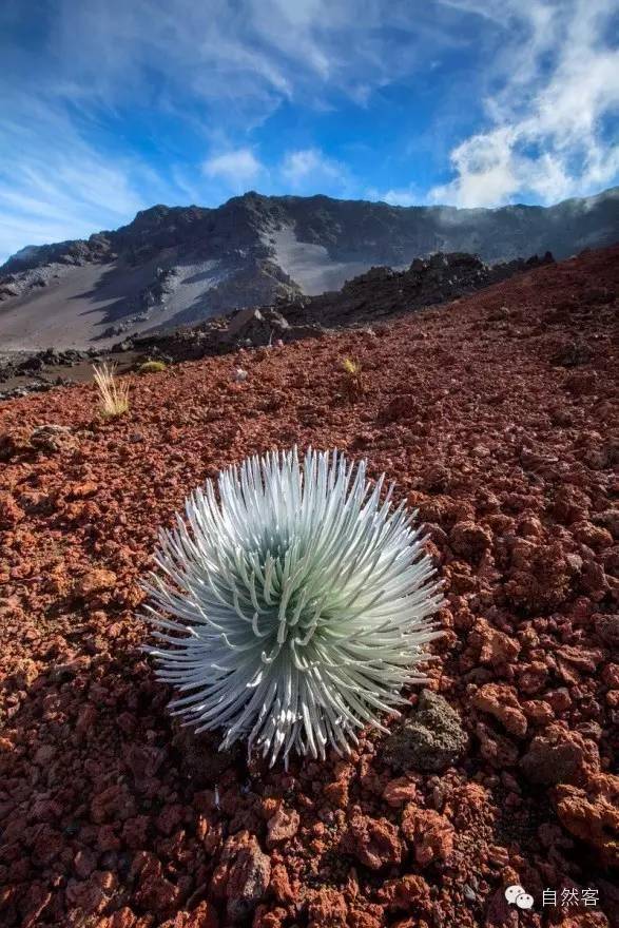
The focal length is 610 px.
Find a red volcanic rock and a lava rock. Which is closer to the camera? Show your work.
Red volcanic rock: at (242, 875), depth ~ 67.5 cm
Lava rock: at (427, 737), depth ~ 78.4 cm
Depths: 67.5 < 78.4
Answer: red volcanic rock
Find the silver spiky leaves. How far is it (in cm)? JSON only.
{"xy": [290, 603], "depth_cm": 84.0}
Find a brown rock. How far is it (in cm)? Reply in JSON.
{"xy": [560, 757], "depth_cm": 74.9}
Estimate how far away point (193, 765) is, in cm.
80.0
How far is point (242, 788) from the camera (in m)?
0.778
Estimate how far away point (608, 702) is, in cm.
81.8
